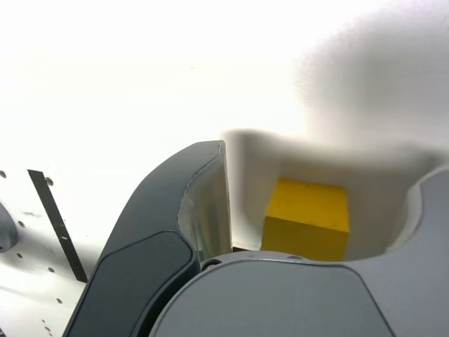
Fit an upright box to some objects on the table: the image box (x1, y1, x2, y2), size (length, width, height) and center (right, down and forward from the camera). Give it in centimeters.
yellow cube: [262, 179, 349, 261], [3.9, 2.0, 4.3], [4.5, 2.5, 15.1] cm

